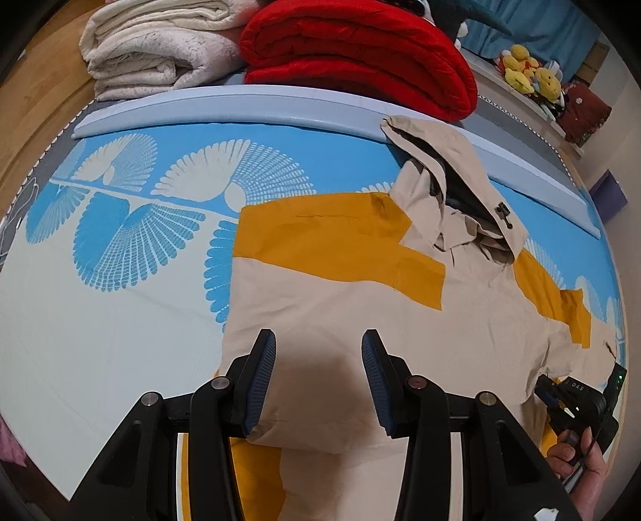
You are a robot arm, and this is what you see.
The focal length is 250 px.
**How far is the hood near [449, 168] from me, looking through this camera, in millimetres?**
Around 339 mm.

**Taking 100 mm as the threshold, is the spot at [201, 352] beyond it from the camera?**
Yes.

**What depth would a depth sensor at the camera report for the blue patterned mat near [120, 225], in millimetres?**
Around 282 mm.

**Could you check which is nearer to the camera, the spot at [526, 237] or the spot at [221, 110]?**
The spot at [526, 237].

**From the camera, how far is the jacket near [361, 289], in millimetres?**
Around 260 mm.

**does the spot at [248, 198] exceed 800 mm in distance from the camera**
No.

**Is distance camera to the spot at [506, 168] smaller than 900 mm?**
Yes.

**Please tell me the depth of the spot at [161, 214] as seen from the camera. Answer in millimetres.**
Around 297 mm.

